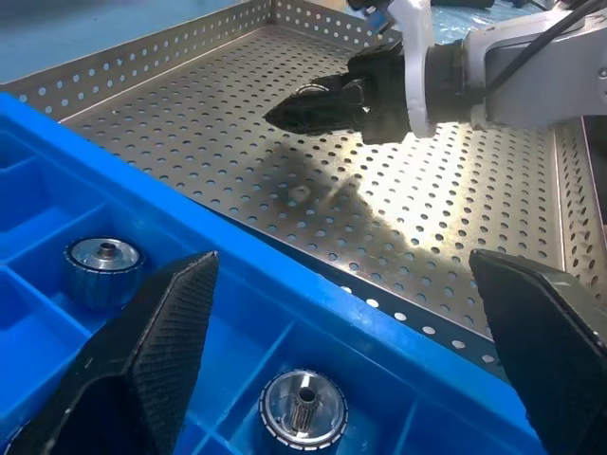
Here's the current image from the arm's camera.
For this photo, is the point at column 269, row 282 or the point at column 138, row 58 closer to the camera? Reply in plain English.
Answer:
The point at column 269, row 282 is nearer.
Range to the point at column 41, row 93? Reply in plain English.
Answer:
The point at column 41, row 93 sits about 289 mm away.
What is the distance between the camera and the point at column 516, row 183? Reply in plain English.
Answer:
341 mm.
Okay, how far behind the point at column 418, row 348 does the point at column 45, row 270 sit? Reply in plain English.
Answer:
About 30 mm further away.
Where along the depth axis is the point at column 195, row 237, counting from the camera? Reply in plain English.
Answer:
About 176 mm.
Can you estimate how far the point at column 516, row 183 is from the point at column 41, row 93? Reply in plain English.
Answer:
About 413 mm apart.
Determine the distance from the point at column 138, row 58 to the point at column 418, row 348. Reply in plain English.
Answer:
Best guess: 366 mm.
